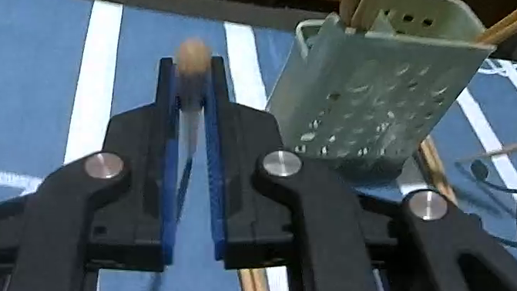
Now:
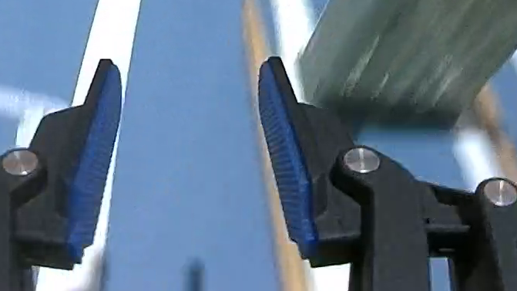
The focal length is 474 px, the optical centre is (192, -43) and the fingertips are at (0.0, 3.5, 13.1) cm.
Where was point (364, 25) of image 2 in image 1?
[311, 96]
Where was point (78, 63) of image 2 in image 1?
[63, 144]
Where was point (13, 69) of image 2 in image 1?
[7, 154]
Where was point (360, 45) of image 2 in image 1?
[309, 112]
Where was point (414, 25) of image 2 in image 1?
[354, 93]
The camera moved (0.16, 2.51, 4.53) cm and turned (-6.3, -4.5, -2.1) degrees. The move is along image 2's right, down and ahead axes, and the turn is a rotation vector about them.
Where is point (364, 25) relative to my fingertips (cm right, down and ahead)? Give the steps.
Match in image 1: (311, 96)
Lens distortion: too large to triangulate
Depth by eye ≈ 24.3 cm
Right of the camera ≈ 9.3 cm
Down from the camera ≈ 3.7 cm
From the fingertips = (right, down, depth) − fingertips = (9.3, 3.7, 24.3) − (0.0, 3.5, 13.1) = (9.3, 0.2, 11.2) cm
Is that point where the fingertips would close? no
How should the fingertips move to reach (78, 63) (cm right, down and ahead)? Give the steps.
Match in image 1: (63, 144)
Lens distortion: too large to triangulate
Depth by eye ≈ 28.1 cm
Right of the camera ≈ -7.0 cm
Down from the camera ≈ 6.6 cm
From the fingertips = (right, down, depth) − fingertips = (-7.0, 6.6, 28.1) − (0.0, 3.5, 13.1) = (-7.0, 3.1, 15.0) cm
Is that point where the fingertips would close? no
